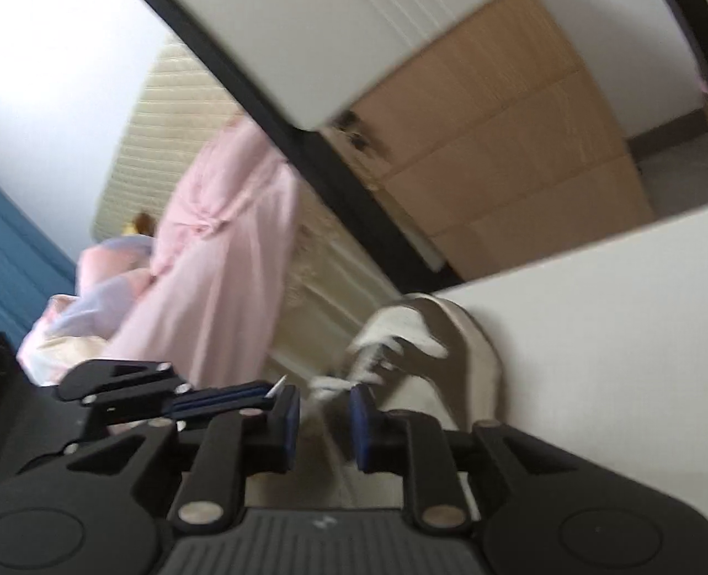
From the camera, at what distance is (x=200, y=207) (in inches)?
29.35

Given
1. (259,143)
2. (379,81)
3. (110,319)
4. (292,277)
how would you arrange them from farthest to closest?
(110,319), (259,143), (292,277), (379,81)

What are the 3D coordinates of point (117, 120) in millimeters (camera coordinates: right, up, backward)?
(-940, 688, -1367)

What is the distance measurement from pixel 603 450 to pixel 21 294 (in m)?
3.480

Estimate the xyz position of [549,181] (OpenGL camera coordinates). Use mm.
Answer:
(311, 168, -586)

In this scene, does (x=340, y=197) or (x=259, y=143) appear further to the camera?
(x=259, y=143)

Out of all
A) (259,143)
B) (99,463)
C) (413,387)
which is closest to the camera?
(99,463)

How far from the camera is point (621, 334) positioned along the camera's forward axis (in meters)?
0.207

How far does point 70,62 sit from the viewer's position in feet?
3.979

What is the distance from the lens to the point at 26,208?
236.6cm

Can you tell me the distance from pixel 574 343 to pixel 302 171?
256 millimetres

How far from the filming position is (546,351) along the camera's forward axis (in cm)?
24.6

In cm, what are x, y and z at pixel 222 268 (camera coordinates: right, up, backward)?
(-19.8, 3.0, -60.2)

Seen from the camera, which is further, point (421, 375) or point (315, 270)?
point (315, 270)

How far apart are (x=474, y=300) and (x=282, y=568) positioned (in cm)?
31.7

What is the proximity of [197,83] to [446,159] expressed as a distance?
790 millimetres

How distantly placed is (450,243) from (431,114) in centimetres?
25.8

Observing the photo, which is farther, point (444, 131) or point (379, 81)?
point (444, 131)

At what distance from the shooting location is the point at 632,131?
32.49 inches

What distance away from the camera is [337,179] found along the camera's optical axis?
1.155 ft

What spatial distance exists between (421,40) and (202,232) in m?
0.569

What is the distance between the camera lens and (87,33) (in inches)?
42.91

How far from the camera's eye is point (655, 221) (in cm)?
54.7
